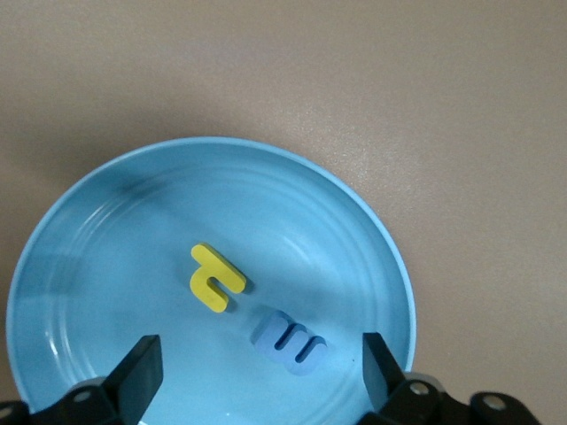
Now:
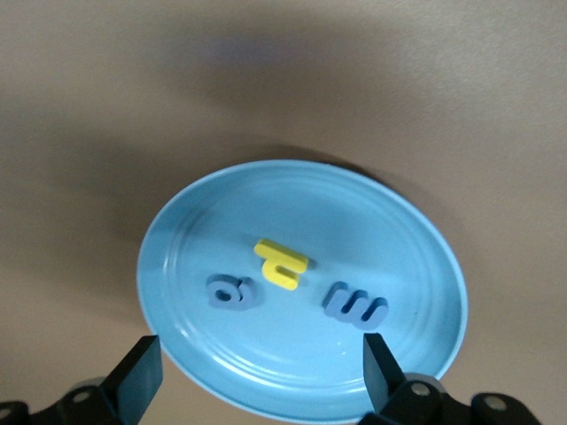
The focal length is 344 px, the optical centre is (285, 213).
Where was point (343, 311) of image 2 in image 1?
[276, 347]
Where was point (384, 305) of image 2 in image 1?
[323, 344]
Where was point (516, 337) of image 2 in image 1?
hidden
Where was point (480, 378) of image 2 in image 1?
out of view
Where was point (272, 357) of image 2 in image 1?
[168, 411]
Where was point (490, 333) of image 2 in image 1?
hidden
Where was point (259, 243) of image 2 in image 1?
[199, 244]
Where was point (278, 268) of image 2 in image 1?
[210, 281]
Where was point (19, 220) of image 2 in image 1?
out of view
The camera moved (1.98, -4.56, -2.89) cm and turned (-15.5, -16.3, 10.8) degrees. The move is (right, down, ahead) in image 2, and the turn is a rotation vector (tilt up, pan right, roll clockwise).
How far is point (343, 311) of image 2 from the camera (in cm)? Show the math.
Same point in image 1: (276, 347)
Lens distortion: small
Without the rotation = (276, 347) rotated by (15.5, 16.3, -10.8) degrees = (390, 241)
Parallax in y = 241 - 311 = -70 px
Pixels from centre = 241 - 213 = 28 px
Depth = (focal length · move down - pixels from centre · move ahead) / parallax = (344 · (-4.56) - 28 · (-2.89)) / (-70) = (-1568.64 - (-80.92)) / (-70) = -1487.72 / (-70) = 21.3 cm
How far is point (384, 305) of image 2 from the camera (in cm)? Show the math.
Same point in image 1: (323, 344)
Lens distortion: small
Without the rotation = (323, 344) rotated by (15.5, 16.3, -10.8) degrees = (439, 233)
Parallax in y = 233 - 305 = -72 px
Pixels from centre = 233 - 213 = 20 px
Depth = (focal length · move down - pixels from centre · move ahead) / parallax = (344 · (-4.56) - 20 · (-2.89)) / (-72) = (-1568.64 - (-57.8)) / (-72) = -1510.84 / (-72) = 21.0 cm
